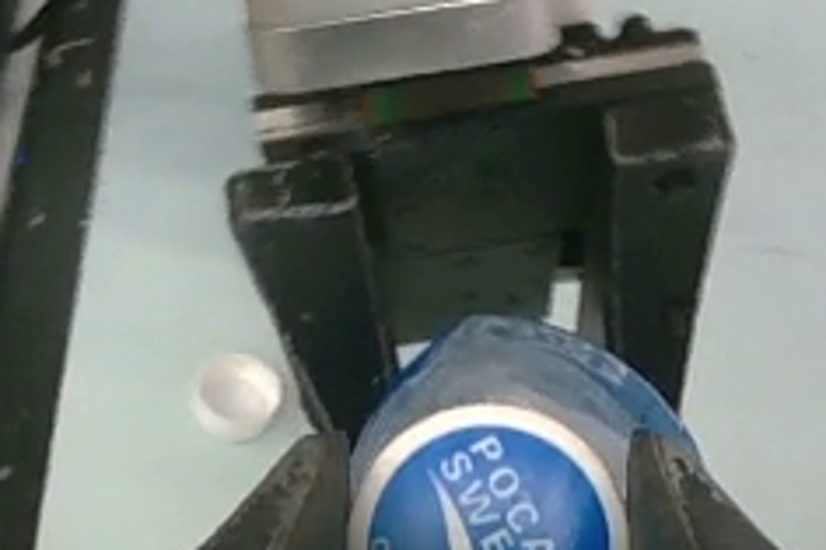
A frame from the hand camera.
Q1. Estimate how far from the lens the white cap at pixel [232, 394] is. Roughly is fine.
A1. 50 cm

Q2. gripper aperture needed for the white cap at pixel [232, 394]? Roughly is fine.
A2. 3 cm

